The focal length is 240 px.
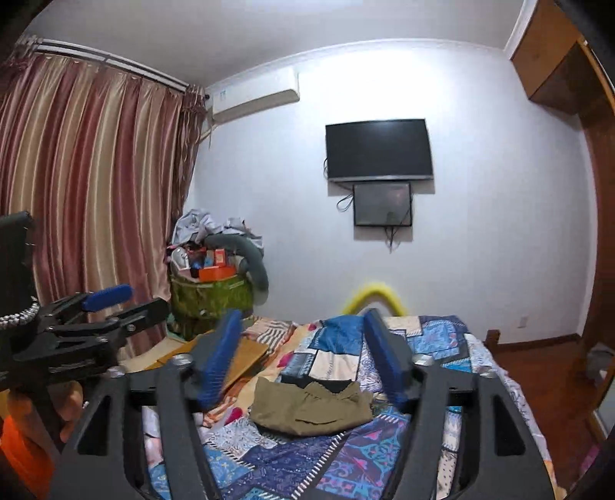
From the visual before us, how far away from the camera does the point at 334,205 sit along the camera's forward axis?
165.9 centimetres

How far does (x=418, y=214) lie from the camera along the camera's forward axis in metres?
1.443

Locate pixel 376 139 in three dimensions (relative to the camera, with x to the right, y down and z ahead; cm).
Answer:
(51.0, -77.8, 141.4)

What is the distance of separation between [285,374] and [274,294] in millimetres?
1249

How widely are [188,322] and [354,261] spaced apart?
1.404 m

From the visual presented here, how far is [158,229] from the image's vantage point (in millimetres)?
1713

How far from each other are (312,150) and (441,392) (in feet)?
5.922

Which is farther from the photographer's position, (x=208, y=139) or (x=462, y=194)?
(x=208, y=139)

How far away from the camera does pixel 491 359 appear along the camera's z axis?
0.515 metres

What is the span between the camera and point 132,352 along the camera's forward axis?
1.274m

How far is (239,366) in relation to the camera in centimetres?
78.3

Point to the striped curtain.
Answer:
[88,185]

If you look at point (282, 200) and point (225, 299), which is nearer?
point (225, 299)

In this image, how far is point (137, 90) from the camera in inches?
48.96

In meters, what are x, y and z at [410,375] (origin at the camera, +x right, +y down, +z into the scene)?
(0.043, 0.047, 0.077)

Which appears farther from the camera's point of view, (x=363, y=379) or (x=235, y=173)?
(x=235, y=173)

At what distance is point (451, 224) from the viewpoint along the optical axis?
1.362 m

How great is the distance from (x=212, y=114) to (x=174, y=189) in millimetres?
796

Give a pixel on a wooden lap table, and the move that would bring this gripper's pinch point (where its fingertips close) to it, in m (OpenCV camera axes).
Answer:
[246, 354], offset (-0.219, 0.360, 0.744)
